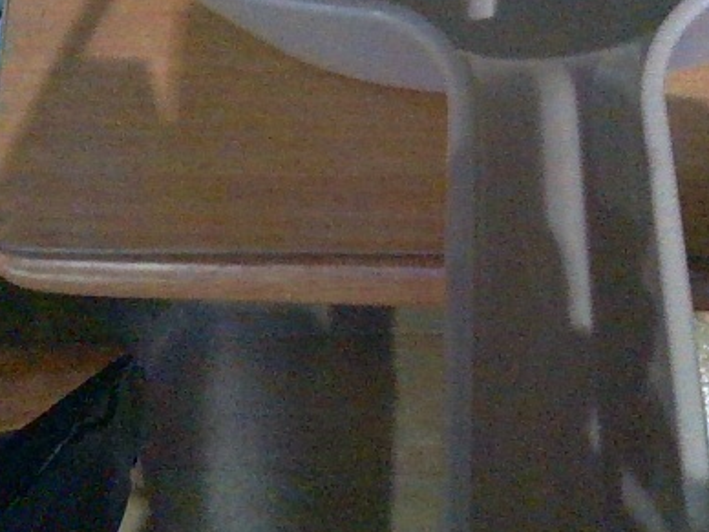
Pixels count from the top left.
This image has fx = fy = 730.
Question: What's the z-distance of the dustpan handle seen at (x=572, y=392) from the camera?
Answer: Roughly 9.7 centimeters.

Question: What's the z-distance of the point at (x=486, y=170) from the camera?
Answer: Roughly 10.8 centimeters.

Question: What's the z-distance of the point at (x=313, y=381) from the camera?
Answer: Roughly 68.5 centimeters.

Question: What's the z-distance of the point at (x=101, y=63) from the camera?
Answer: Roughly 19.3 centimeters.

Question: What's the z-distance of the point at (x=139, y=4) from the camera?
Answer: Roughly 19.2 centimeters.

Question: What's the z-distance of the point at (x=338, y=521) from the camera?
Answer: Roughly 67.0 centimeters.

